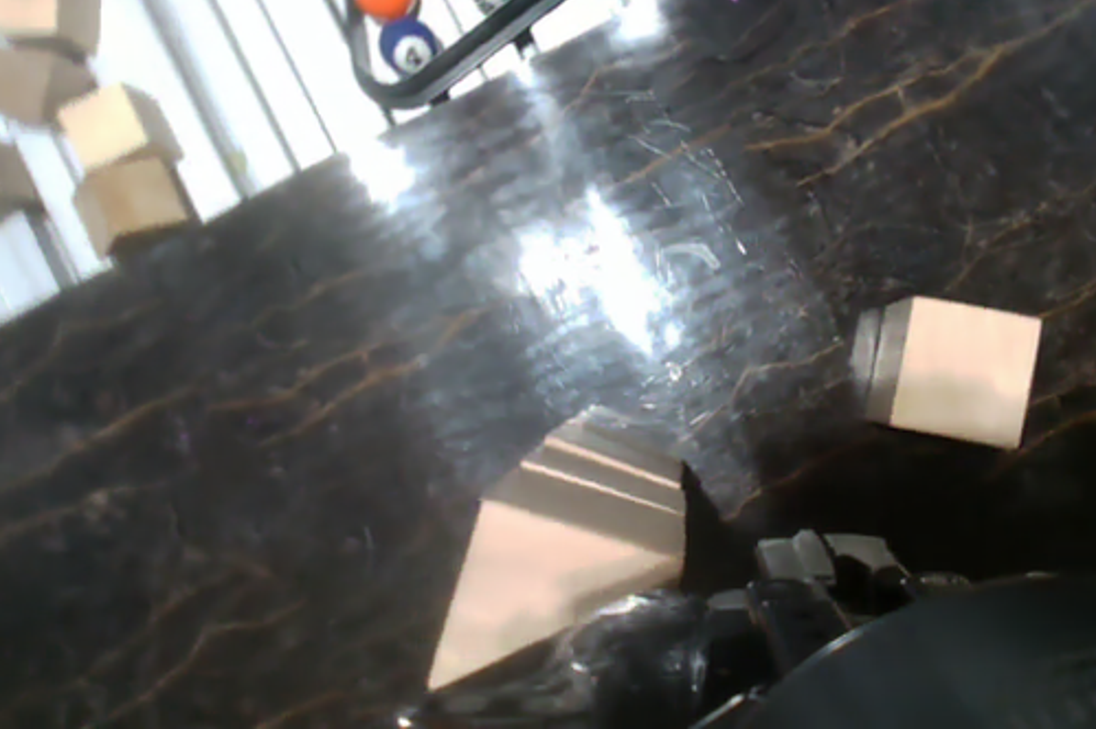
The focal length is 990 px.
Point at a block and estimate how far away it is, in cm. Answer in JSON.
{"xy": [945, 352], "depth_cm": 37.8}
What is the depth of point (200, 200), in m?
0.440
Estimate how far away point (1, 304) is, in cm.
44.0
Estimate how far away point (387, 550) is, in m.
0.430
